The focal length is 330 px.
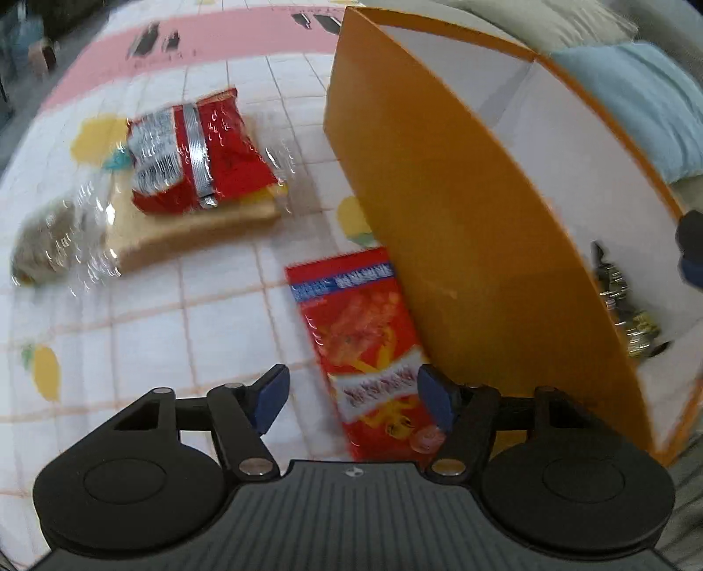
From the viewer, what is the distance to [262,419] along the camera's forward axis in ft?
0.337

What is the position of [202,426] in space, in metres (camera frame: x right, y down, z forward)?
(-0.045, 0.039, 0.085)

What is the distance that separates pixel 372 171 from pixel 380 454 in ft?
0.526

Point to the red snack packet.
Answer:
(364,347)

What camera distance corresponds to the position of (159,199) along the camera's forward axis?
0.151 metres

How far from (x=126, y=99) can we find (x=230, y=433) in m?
0.359

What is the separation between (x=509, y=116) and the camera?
0.953ft

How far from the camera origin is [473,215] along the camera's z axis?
0.122 m

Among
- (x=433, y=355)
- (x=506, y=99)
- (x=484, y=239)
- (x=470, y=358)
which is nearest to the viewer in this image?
(x=484, y=239)

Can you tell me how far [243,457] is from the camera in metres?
0.063

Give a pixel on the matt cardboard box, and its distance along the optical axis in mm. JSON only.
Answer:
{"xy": [461, 229], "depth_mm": 131}

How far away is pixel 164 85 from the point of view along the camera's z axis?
256mm

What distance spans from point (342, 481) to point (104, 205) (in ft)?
0.784

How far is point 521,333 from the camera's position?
0.365 feet

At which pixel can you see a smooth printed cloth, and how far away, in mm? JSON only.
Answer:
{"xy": [144, 316], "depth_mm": 158}

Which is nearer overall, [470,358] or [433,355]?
[470,358]

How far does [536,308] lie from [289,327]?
122 millimetres

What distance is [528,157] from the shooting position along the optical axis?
11.46 inches

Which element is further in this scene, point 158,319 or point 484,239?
point 158,319

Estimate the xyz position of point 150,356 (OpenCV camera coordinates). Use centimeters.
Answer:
(-10.8, 3.3, 15.0)
